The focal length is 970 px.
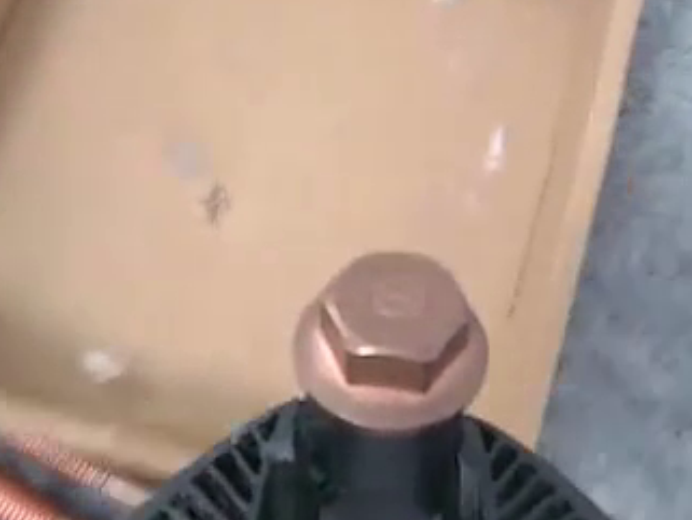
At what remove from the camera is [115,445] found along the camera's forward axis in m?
0.199

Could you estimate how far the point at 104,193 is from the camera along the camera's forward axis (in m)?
0.255

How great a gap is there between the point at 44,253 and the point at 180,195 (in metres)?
0.036

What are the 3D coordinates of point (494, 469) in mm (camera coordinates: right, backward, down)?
(18, -115, 25)

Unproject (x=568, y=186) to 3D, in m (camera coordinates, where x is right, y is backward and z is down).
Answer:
(0.050, -0.216, -0.017)

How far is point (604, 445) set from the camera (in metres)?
0.232

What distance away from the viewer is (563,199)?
21.8 centimetres

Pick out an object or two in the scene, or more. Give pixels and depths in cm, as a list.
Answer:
- copper bolt [393,337]: 10.0 cm
- black sleeve [380,499]: 11.4 cm

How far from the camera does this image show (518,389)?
209mm

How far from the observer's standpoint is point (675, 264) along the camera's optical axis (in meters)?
0.245

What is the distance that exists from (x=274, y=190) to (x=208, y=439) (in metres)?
0.065

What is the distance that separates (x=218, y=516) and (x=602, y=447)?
0.150 m

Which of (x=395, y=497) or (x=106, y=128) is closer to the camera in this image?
(x=395, y=497)

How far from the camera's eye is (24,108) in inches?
10.32

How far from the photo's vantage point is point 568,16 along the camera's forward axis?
10.27 inches

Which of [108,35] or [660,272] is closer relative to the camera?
[660,272]

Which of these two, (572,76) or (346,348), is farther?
(572,76)
